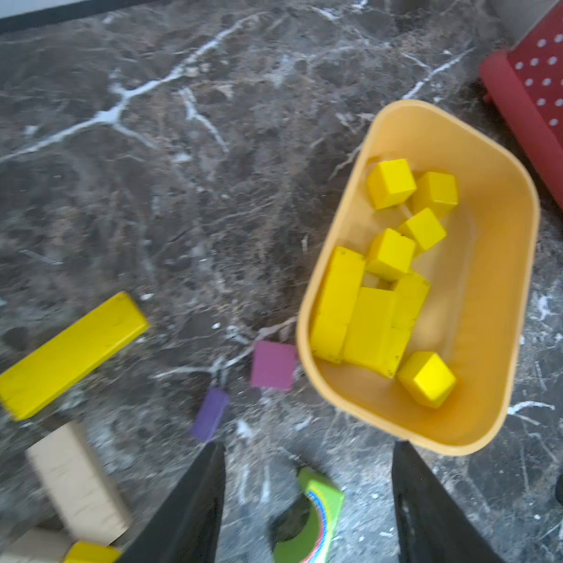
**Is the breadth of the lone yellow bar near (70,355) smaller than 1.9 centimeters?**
No.

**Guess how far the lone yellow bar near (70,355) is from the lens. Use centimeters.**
21.1 centimeters.

